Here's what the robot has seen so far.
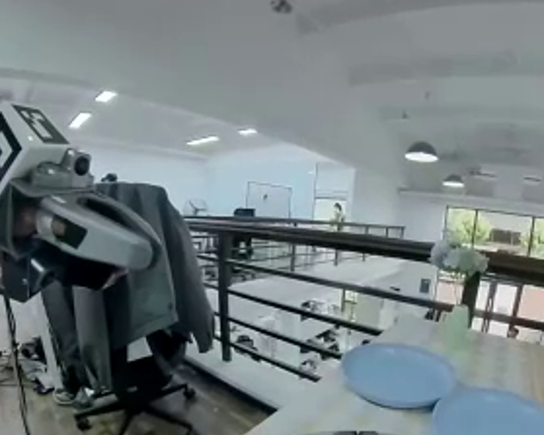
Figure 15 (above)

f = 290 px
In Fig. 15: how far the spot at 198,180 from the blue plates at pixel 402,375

6.41 metres

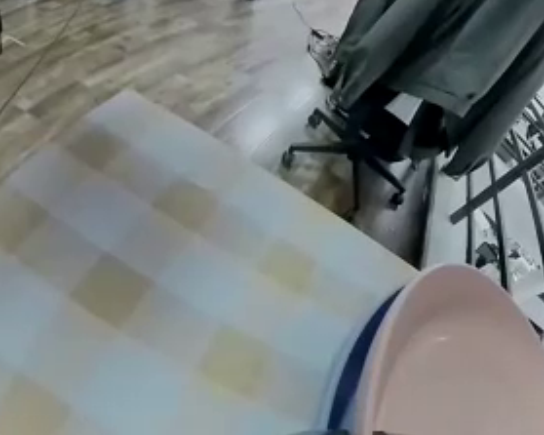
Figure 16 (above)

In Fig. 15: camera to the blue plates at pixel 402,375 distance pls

0.52 metres

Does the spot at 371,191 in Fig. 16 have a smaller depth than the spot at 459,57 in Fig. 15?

yes

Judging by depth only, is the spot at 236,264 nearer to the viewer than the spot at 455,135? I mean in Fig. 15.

yes

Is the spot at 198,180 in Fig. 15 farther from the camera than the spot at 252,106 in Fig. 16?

yes

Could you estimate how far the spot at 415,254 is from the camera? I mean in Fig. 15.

1.01 metres

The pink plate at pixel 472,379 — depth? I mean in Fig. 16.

0.14 metres

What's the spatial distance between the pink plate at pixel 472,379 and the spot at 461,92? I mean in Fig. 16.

0.77 metres

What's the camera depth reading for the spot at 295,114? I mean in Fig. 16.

1.65 metres

